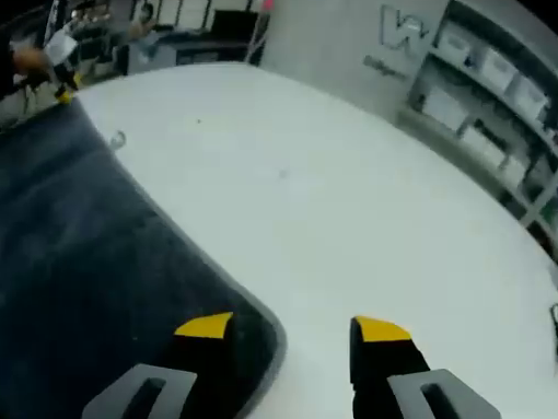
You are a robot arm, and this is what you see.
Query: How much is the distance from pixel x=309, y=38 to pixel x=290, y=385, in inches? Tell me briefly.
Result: It comes to 110.5 in.
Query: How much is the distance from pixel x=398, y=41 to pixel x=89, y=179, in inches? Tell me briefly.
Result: It comes to 101.9 in.
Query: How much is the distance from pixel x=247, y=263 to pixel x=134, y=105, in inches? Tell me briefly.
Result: It comes to 17.6 in.
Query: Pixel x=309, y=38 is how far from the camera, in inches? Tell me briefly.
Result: That's 80.8 in.
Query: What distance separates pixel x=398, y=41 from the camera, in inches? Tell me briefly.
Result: Its depth is about 64.0 in.
